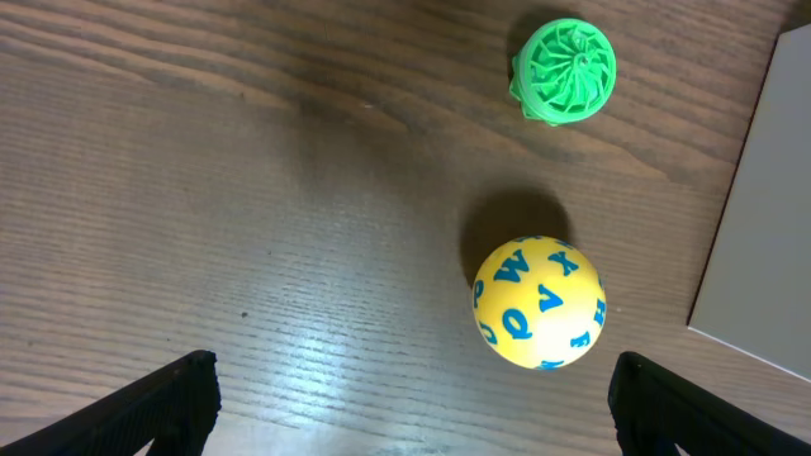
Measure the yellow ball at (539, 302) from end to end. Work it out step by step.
True span ~ 6.2 cm
Endpoints: (509, 242), (569, 362)
Apparent span = sqrt((569 - 509)**2 + (362 - 242)**2) = 134 px
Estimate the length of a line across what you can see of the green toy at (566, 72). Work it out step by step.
True span ~ 5.1 cm
Endpoints: (515, 72), (615, 72)
Apparent span = 615 - 515 = 100 px
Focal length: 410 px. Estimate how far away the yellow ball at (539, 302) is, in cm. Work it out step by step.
Distance = focal length * true span / apparent span = 410 * 6.2 / 134 = 19.0 cm
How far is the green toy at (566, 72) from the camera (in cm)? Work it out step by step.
Distance = focal length * true span / apparent span = 410 * 5.1 / 100 = 20.9 cm
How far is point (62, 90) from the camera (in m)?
0.209
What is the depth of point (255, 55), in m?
0.216
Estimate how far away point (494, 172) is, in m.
0.236
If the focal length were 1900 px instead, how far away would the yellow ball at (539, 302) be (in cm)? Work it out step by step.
Distance = focal length * true span / apparent span = 1900 * 6.2 / 134 = 87.9 cm
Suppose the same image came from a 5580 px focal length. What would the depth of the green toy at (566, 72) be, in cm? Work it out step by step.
Distance = focal length * true span / apparent span = 5580 * 5.1 / 100 = 284.6 cm
